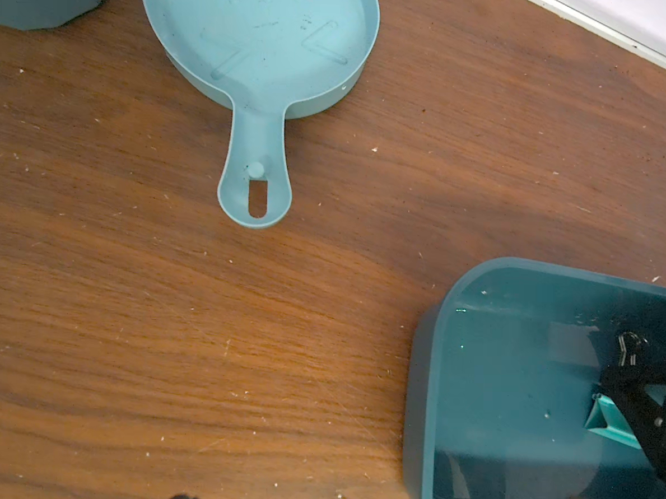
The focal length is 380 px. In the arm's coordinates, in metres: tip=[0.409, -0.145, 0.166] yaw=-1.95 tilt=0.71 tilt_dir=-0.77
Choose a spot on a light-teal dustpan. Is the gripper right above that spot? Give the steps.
Light-teal dustpan: pixel (261, 13)
Going straight down, the gripper lands at: (303, 414)
Error right in the picture ~ -0.036 m
Error up in the picture ~ 0.246 m
Picture right, in the arm's axes = (cos(yaw), sin(yaw)) = (cos(-1.95), sin(-1.95)) = (-0.370, -0.929)
Picture up, in the arm's axes = (-sin(yaw), cos(yaw)) = (0.929, -0.370)
Move = error right * picture right + error up * picture up = -0.036 * (-0.370, -0.929) + 0.246 * (0.929, -0.370) = (0.242, -0.058) m
New position = tip + move = (0.409, -0.145) + (0.242, -0.058) = (0.651, -0.203) m
Distance to move = sqrt(0.242**2 + (-0.058)**2) = 0.249 m
Lined up (within 0.02 m)? 0.249 >= 0.02, so no
